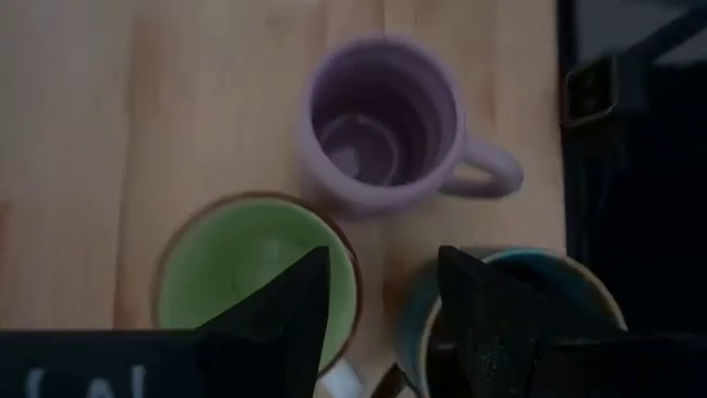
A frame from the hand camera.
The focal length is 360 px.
> If this photo were rotated 180 degrees, which side of the handle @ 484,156 would the green mug @ 244,238 be on: right or left?
A) left
B) right
B
> Suppose the green mug @ 244,238 and the handle switched positions. On which side of the green mug @ 244,238 would the handle then be, left or right?
A) left
B) right
A
> To make 'the green mug @ 244,238 is ___ the camera than the lilac ribbed mug @ 387,143' true, which would you put in the blank, farther from or closer to?
A) farther from
B) closer to
B
